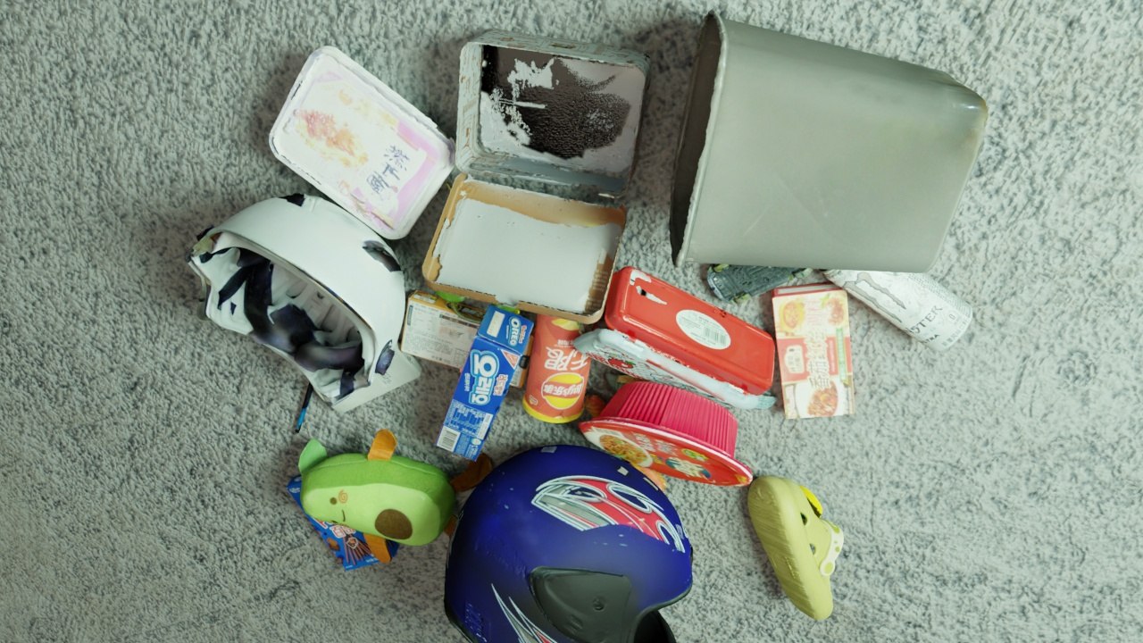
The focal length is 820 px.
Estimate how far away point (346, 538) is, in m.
1.111
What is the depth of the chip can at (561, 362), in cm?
89.8
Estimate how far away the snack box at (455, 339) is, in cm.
95.6
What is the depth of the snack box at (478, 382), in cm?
92.7
